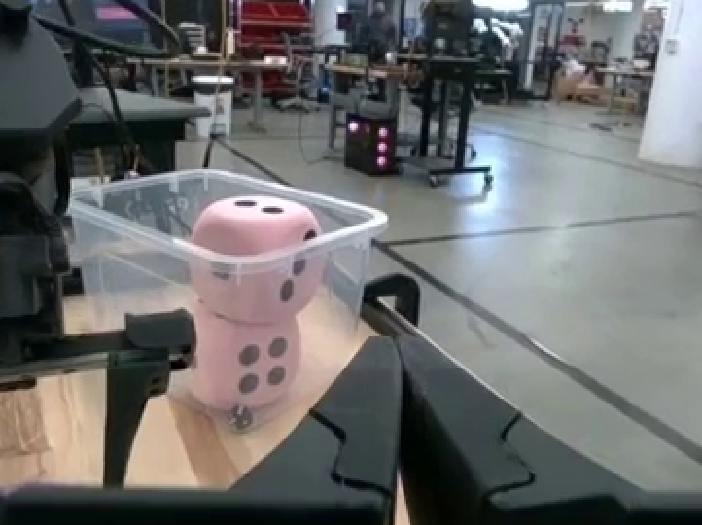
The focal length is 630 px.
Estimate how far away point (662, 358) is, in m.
2.47
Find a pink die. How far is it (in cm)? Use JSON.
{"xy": [242, 376], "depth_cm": 49.8}
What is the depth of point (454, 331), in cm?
258.0
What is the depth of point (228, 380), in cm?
49.5
